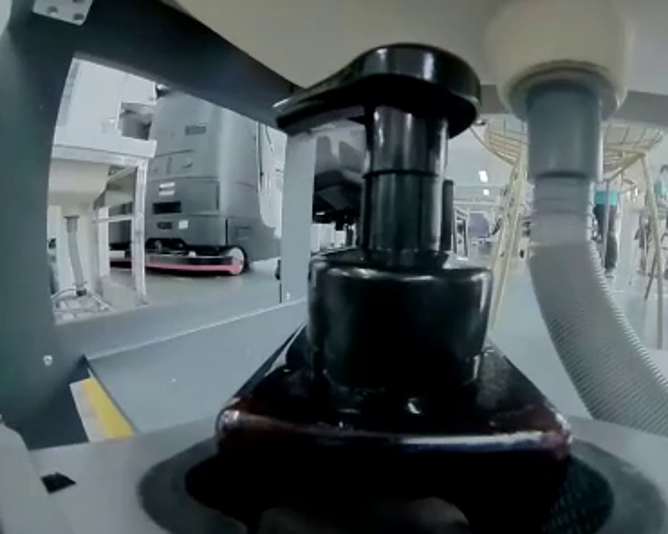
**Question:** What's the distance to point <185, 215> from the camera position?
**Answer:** 1.25 m

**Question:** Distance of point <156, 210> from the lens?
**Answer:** 1.27 m

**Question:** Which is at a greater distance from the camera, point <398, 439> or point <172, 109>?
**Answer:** point <172, 109>

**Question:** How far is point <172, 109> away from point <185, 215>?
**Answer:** 0.57 m

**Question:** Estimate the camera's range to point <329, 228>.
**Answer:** 1.44 m

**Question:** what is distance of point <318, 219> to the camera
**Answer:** 1.36 m

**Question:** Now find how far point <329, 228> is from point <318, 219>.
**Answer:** 0.10 m

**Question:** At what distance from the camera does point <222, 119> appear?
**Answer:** 1.21 m

